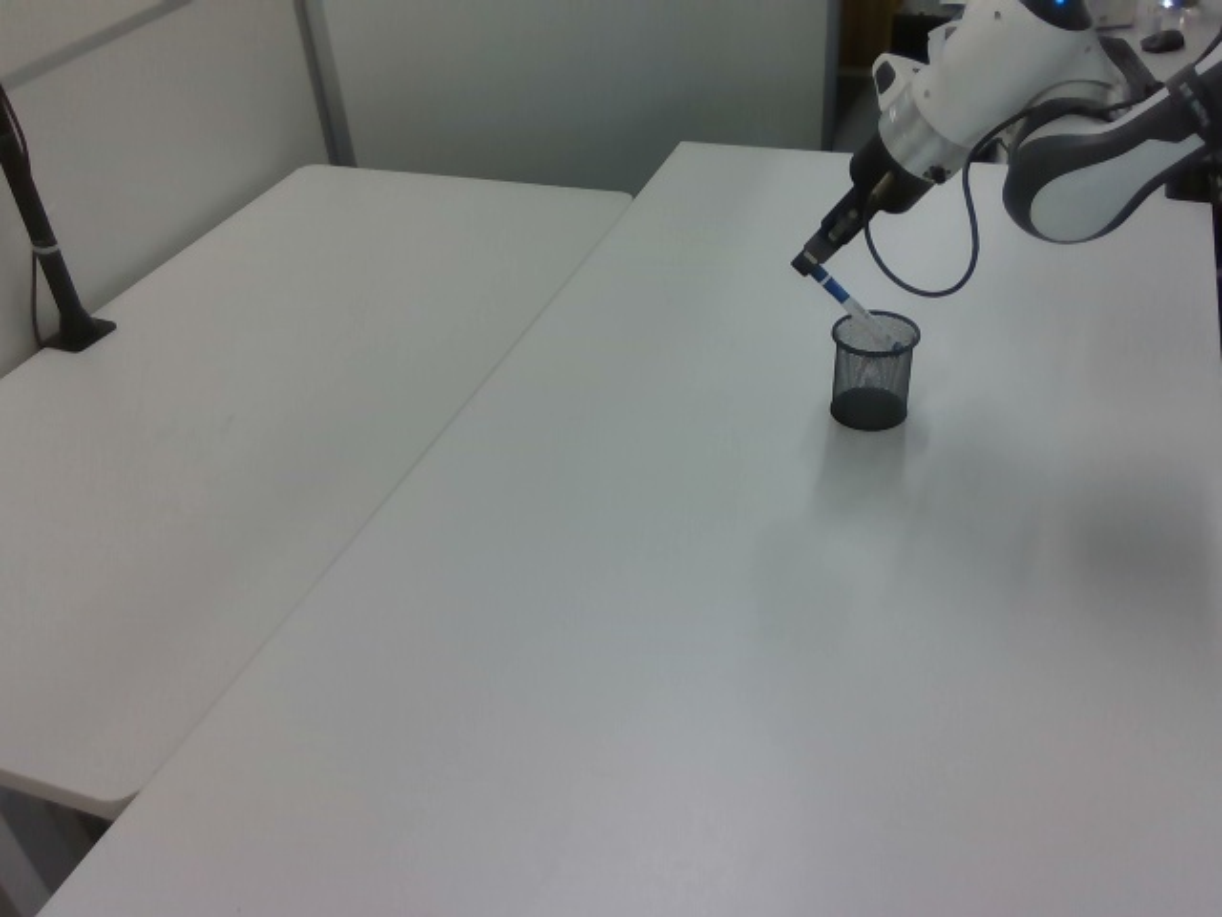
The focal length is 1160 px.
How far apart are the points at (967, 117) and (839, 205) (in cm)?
16.7
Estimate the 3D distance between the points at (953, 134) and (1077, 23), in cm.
12.7
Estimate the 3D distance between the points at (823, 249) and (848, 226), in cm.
3.1
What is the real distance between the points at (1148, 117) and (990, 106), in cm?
13.2
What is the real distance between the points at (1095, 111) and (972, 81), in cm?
10.0
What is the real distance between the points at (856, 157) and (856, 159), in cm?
0.4
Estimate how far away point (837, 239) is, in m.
1.098
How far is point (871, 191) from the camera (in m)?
1.077
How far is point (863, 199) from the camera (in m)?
1.086
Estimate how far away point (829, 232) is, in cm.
109.9
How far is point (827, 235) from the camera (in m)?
1.099
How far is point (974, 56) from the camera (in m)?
0.949
